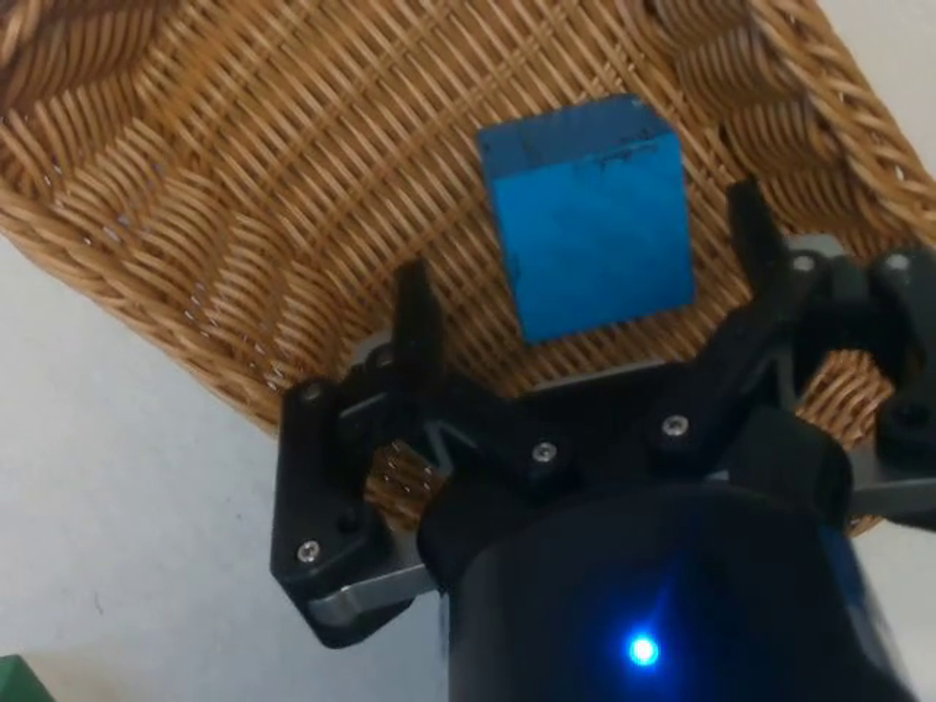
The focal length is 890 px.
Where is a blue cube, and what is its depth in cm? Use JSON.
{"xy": [587, 189], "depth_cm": 22.8}
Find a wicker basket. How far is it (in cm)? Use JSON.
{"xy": [225, 167], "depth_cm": 28.0}
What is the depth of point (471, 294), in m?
0.305
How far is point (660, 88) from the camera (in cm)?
27.6
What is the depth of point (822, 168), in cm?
26.0
